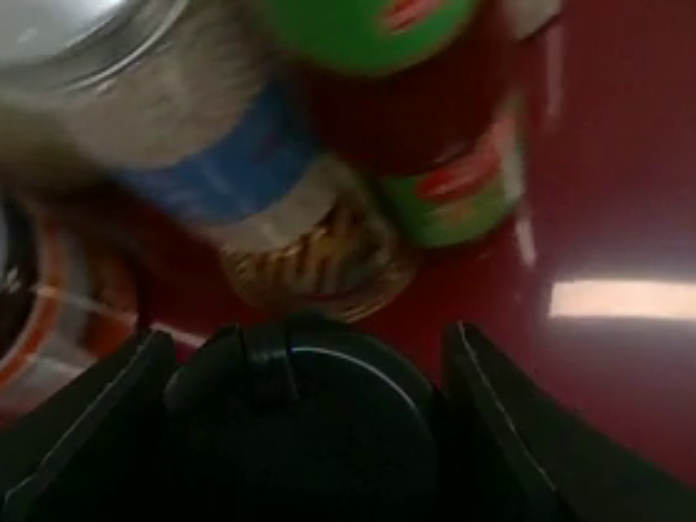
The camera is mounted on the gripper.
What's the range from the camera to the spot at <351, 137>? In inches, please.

Depth: 8.1 inches.

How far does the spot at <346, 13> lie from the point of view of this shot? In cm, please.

That's 15.8 centimetres.

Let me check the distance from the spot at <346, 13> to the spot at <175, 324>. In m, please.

Looks like 0.171 metres.

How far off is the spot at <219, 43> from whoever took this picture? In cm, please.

Close to 19.3 centimetres.

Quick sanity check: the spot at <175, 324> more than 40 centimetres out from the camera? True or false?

false

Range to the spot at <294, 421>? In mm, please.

Close to 118 millimetres.

